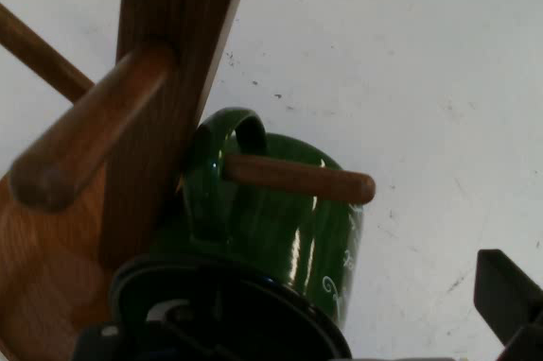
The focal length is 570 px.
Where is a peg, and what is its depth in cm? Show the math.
Pixel: (299, 179)
Opposite edges: (226, 165), (375, 191)
Apparent size = √((375 − 226)² + (191 − 165)²) = 151 px
Real size ≈ 4.5 cm
Distance from the camera = focal length × real size ÷ apparent size = 570 × 4.5 ÷ 151 = 17.0 cm
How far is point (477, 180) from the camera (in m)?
0.396
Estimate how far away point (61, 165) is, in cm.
8.2
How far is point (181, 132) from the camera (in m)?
0.158
